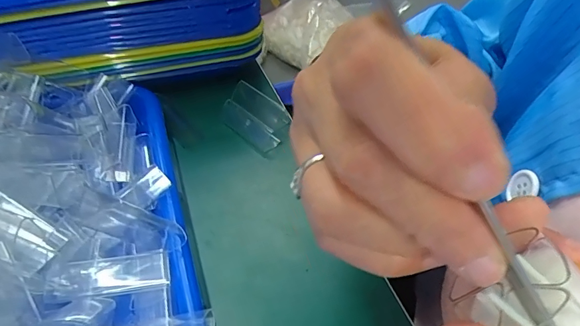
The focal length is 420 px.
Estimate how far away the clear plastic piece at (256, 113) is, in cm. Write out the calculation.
Edges: (224, 102), (282, 141)
Actual span ≈ 5.6 cm
Apparent span = √((282 − 224)² + (141 − 102)²) = 70 px
Depth = focal length × actual span / apparent span = 420 × 5.6 / 70 = 33.6 cm
